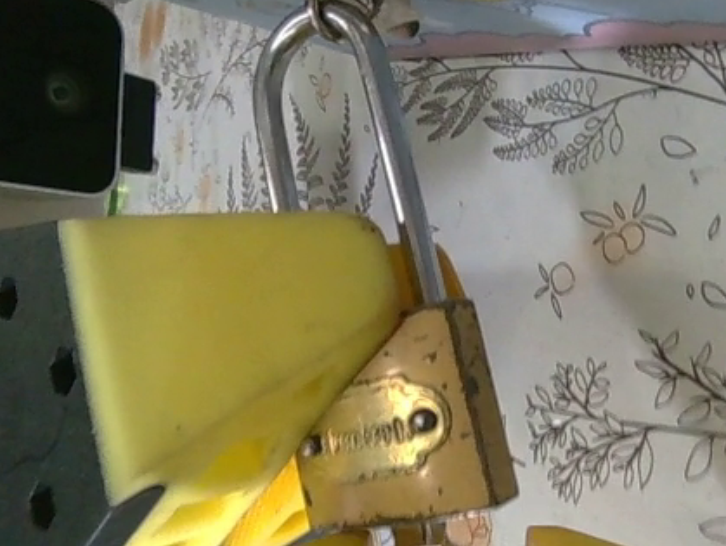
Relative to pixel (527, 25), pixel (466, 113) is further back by 1.5 inches.
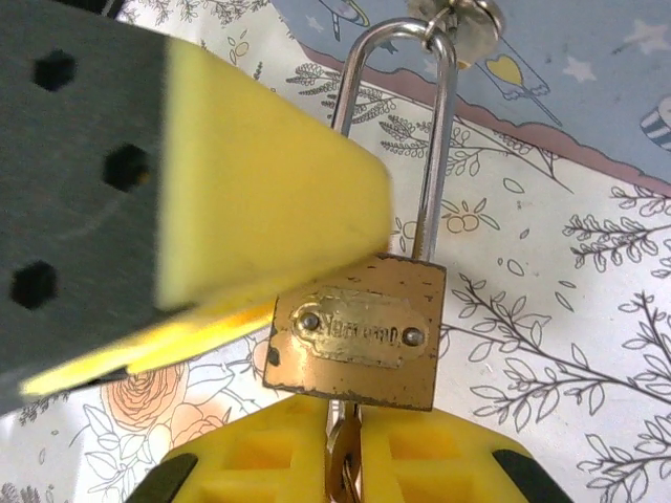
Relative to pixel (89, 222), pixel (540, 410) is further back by 1.9 inches.
